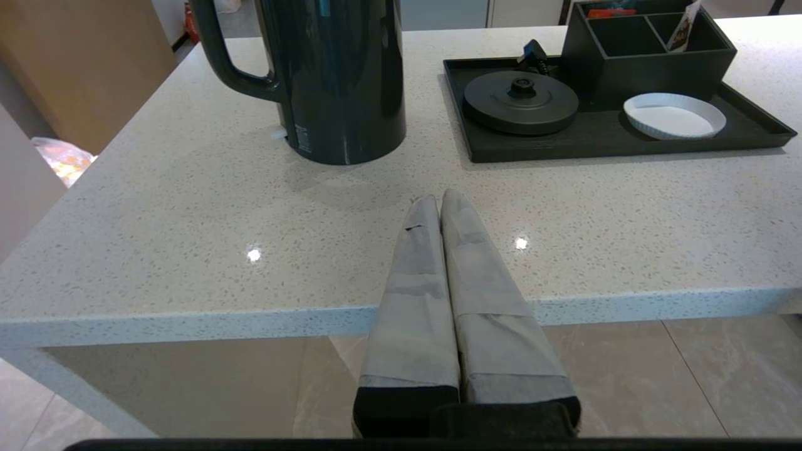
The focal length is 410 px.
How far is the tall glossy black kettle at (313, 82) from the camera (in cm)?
38.3
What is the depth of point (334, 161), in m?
0.422
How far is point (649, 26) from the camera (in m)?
0.502
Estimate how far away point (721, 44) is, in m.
0.490
